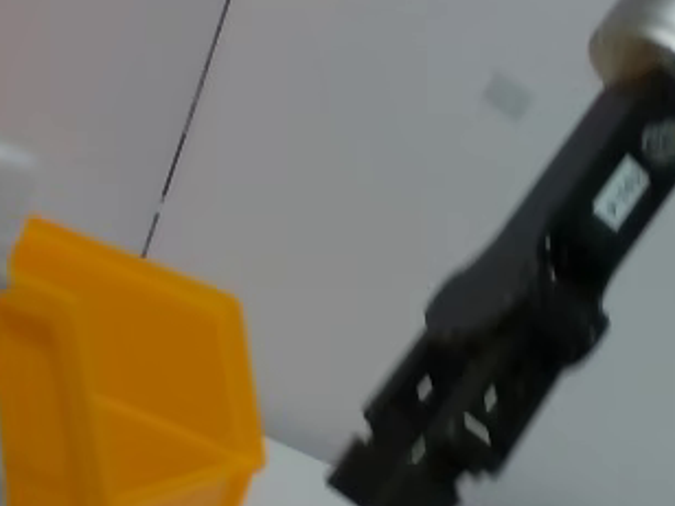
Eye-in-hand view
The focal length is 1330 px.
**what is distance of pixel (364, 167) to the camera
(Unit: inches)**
34.5 inches

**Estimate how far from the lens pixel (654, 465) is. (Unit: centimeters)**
83.0 centimeters

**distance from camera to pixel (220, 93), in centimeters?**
89.8 centimeters

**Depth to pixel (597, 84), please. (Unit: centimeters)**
83.8 centimeters

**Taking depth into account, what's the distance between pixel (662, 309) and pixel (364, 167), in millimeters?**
212 millimeters

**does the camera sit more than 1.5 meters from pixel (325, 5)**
nope

